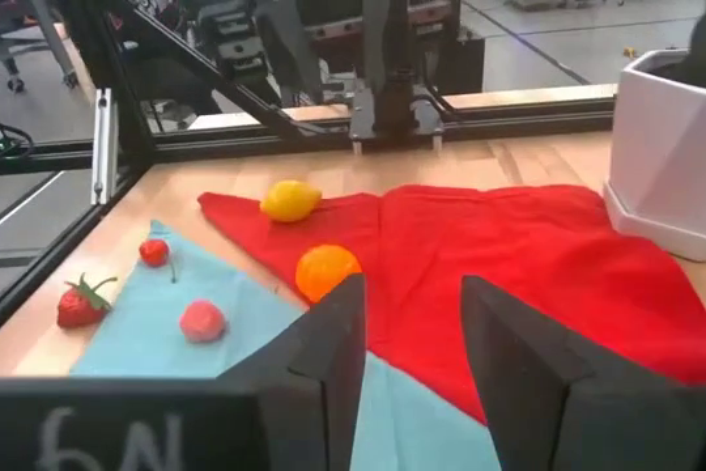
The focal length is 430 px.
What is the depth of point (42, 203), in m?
2.383
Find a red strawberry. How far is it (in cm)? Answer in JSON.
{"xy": [83, 308], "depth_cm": 33.3}
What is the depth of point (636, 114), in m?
0.336
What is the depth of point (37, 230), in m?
2.131
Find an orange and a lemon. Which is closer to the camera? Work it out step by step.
Orange: at (327, 263), depth ≈ 33.5 cm
Lemon: at (292, 198), depth ≈ 42.3 cm
Depths: 33.5 < 42.3
Closer to the camera: orange
